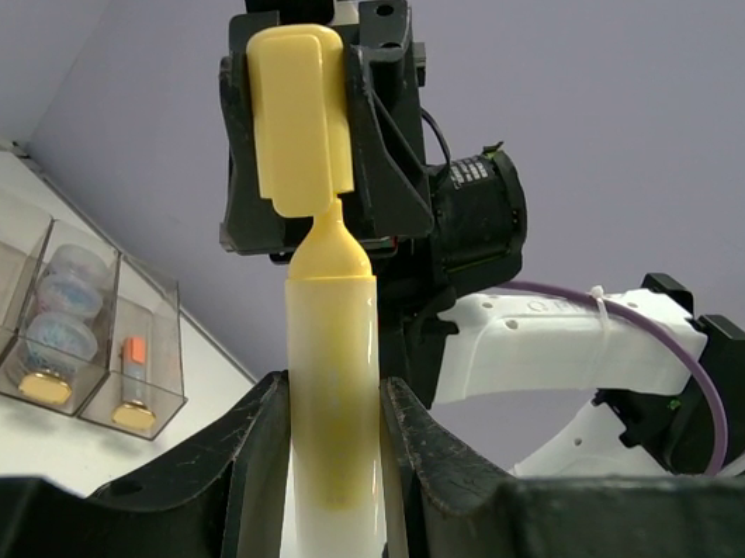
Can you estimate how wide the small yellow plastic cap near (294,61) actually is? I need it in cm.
About 2.2 cm.
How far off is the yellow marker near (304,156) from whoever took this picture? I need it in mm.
About 128 mm.
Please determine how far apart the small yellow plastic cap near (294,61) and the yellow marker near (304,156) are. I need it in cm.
About 2.1 cm.
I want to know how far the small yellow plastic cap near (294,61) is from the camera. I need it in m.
About 0.124 m.
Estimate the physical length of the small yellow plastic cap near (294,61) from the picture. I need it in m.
About 0.043 m.
